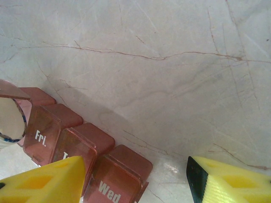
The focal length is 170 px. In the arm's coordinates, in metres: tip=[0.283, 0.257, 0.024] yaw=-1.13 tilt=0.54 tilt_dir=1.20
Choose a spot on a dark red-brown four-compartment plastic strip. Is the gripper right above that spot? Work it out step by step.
Dark red-brown four-compartment plastic strip: at (72, 135)
Spot straight below the gripper: (136, 164)
Offset right in the image ≈ -0.037 m
Offset up in the image ≈ 0.015 m
Image right, in the arm's axes = (cos(yaw), sin(yaw)) = (cos(-1.13), sin(-1.13)) = (0.427, -0.904)
Image up, in the arm's axes = (-sin(yaw), cos(yaw)) = (0.904, 0.427)
Move = offset right · image right + offset up · image up = -0.037 · (0.427, -0.904) + 0.015 · (0.904, 0.427) = (-0.002, 0.040) m
Target = tip + move = (0.283, 0.257) + (-0.002, 0.040) = (0.281, 0.297) m
Length of the move = √((-0.002)² + 0.040²) = 0.040 m
Lined up (within 0.02 m)? 0.040 ≥ 0.02, so no
